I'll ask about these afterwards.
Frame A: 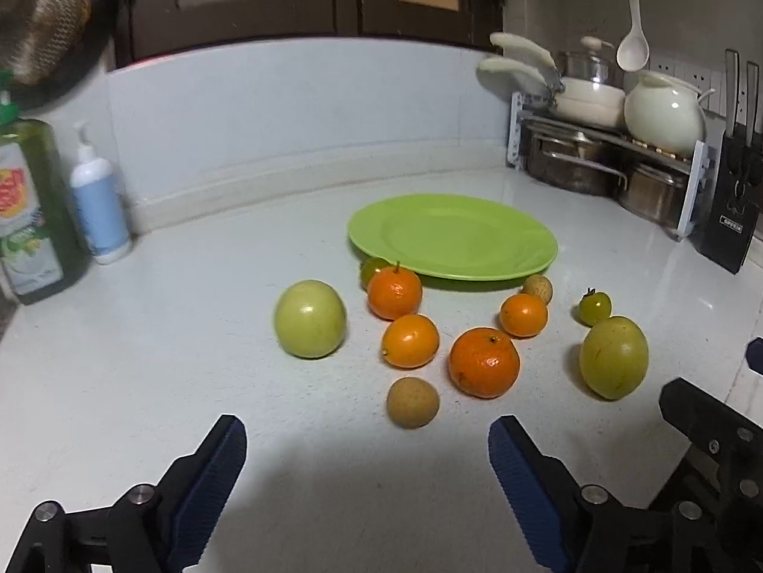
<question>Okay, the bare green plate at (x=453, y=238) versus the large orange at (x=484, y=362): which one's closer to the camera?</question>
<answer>large orange</answer>
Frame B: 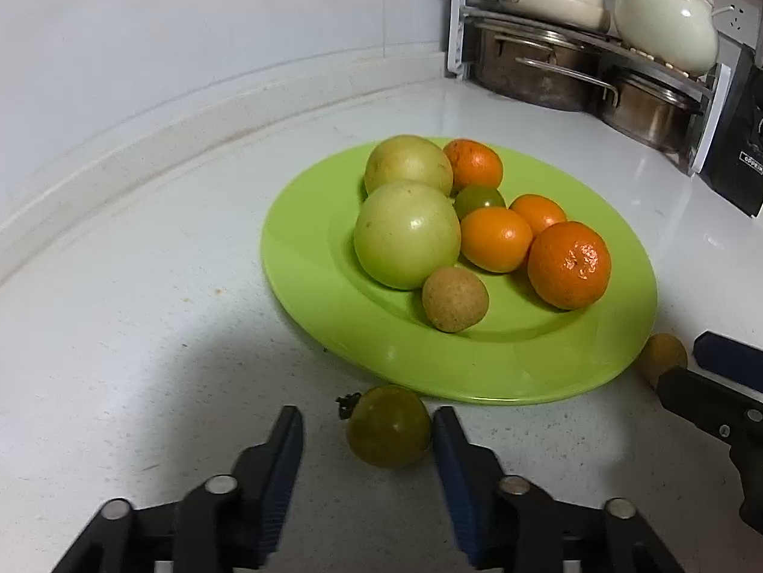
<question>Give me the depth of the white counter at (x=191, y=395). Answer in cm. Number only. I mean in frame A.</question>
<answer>21.4</answer>
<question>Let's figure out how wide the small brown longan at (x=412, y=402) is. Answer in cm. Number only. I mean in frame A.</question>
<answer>2.8</answer>
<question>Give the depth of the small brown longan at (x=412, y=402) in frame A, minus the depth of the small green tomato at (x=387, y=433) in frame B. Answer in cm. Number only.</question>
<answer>7.5</answer>
